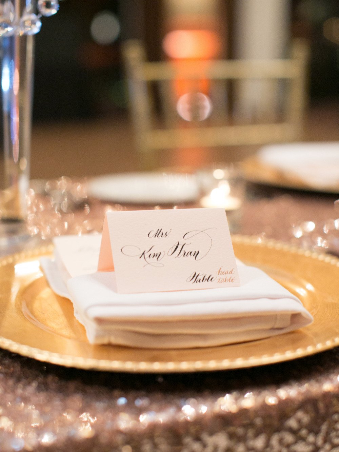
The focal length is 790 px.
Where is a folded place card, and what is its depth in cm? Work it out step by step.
Position in the image: (168, 249)
Endpoints: (100, 248), (233, 252)
Apparent size = √((233 - 100)² + (252 - 248)²) = 133 px
Actual size ≈ 9.9 cm
Distance = focal length · actual size / apparent size = 790 · 9.9 / 133 = 58.8 cm
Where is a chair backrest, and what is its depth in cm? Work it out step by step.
Position in the image: (212, 75)
Endpoints: (131, 100), (305, 96)
Apparent size = √((305 - 131)² + (100 - 96)²) = 174 px
Actual size ≈ 34.5 cm
Distance = focal length · actual size / apparent size = 790 · 34.5 / 174 = 156.6 cm
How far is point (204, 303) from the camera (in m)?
0.563
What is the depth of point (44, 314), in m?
0.592
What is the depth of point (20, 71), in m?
0.737
